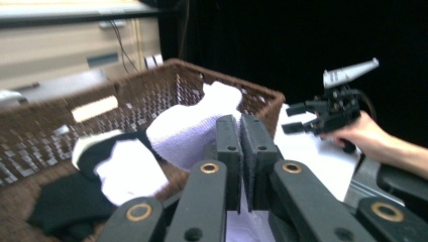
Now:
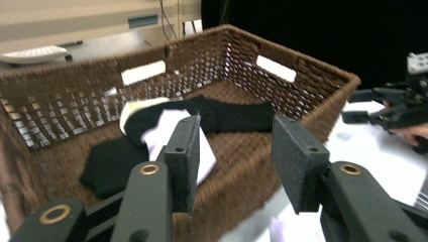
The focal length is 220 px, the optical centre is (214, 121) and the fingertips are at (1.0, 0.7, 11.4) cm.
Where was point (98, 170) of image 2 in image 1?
[49, 209]
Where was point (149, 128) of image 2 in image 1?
[102, 160]
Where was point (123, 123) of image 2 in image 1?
[76, 158]
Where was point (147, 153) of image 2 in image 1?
[100, 185]
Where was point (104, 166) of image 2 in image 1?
[55, 203]
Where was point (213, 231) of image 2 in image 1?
out of view
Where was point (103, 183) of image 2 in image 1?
[53, 219]
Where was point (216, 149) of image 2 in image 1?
[170, 172]
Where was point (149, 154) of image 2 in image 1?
[102, 185]
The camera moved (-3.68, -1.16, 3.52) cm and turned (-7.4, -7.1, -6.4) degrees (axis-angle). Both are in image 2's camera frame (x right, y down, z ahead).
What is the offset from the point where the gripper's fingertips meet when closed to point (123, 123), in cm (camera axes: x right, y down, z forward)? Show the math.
Match in image 1: (76, 158)
Lens distortion: small, but the point shifts too little to triangulate reliably
Depth ≈ 33.4 cm
Right of the camera = (x - centre x) · depth / focal length = (123 - 214) · 33.4 / 220 = -13.8 cm
Down from the camera = (y - centre y) · depth / focal length = (123 - 121) · 33.4 / 220 = 0.3 cm
From the fingertips = (right, down, depth) - fingertips = (-13.8, 0.3, 33.4) - (1.0, 0.7, 11.4) = (-14.8, -0.4, 22.0) cm
Would the fingertips close on that exact spot? no
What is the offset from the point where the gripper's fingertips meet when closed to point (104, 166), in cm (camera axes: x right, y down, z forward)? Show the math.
Match in image 1: (55, 203)
Lens distortion: small
Without the rotation = (55, 203) rotated by (7.4, 7.1, 6.4) degrees = (92, 153)
Shift in y = 153 - 166 = -13 px
Pixels from centre = 153 - 121 = 32 px
Depth = (focal length · move down - pixels from centre · move ahead) / shift = (220 · (-1.16) - 32 · 3.52) / (-13) = (-255.2 - 112.64) / (-13) = -367.84 / (-13) = 28.3 cm
Right of the camera ≈ -14.3 cm
Down from the camera ≈ 5.9 cm
From the fingertips = (right, down, depth) - fingertips = (-14.3, 5.9, 28.3) - (1.0, 0.7, 11.4) = (-15.3, 5.2, 16.9) cm
Would the fingertips close on that exact spot? no
